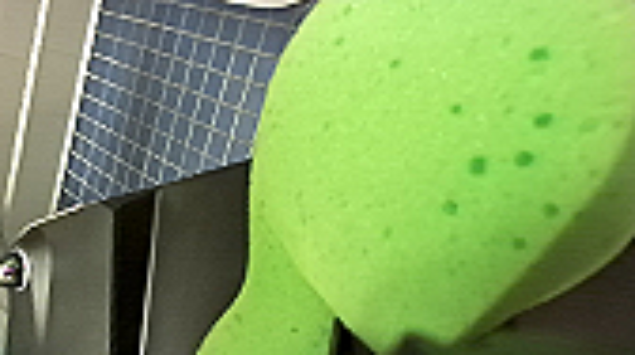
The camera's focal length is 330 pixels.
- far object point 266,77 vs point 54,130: Point 54,130.
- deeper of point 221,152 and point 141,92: Point 141,92.
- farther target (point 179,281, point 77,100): Point 77,100.
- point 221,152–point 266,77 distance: 15.9cm.
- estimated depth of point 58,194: 89.0cm.
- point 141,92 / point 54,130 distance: 30.7cm.
